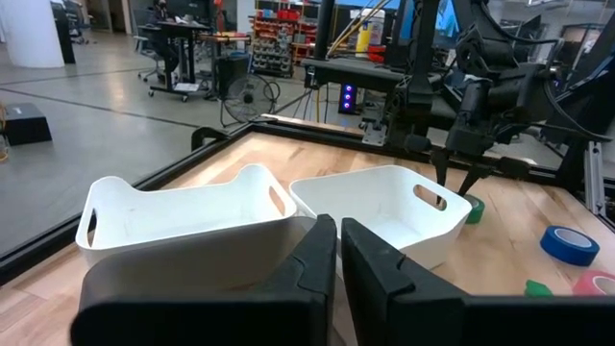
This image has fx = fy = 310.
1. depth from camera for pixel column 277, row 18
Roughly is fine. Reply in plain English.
4.03 m or so.
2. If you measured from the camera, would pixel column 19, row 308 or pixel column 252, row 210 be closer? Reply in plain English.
Pixel column 19, row 308 is in front.
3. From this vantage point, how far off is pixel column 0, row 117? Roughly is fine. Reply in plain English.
I'd say 2.17 m.
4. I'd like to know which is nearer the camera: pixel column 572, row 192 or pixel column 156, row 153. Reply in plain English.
That would be pixel column 572, row 192.
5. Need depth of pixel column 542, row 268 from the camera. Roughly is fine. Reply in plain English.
The depth is 0.43 m.
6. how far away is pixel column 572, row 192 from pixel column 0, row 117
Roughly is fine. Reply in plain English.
roughly 3.16 m
